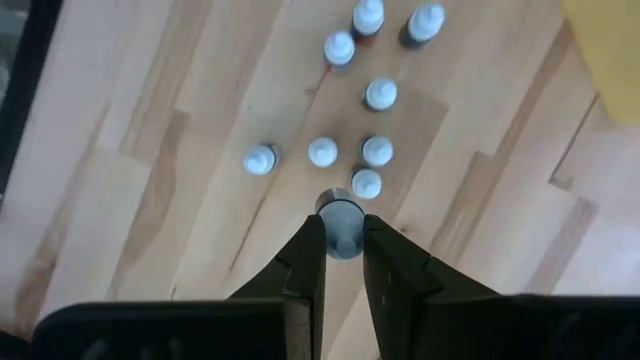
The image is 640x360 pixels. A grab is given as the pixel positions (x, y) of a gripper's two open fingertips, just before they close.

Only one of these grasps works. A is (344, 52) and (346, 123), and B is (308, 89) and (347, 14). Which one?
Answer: B

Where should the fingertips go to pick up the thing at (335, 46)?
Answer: [[307, 55], [365, 62]]

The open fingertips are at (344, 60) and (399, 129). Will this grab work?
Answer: No

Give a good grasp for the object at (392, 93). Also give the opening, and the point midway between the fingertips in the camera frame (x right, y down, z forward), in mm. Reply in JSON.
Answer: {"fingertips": [[358, 73], [392, 122]], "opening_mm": 39, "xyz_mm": [38, -53, 215]}

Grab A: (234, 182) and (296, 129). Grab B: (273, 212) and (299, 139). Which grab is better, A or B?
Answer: A

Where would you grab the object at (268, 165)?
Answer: [[254, 129], [276, 184]]

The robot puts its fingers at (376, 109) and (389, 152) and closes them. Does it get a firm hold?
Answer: No

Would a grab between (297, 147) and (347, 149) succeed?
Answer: Yes

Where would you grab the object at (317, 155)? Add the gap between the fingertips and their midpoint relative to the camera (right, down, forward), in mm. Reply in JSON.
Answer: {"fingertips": [[294, 143], [349, 157]], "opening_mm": 38, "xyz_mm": [3, -18, 219]}

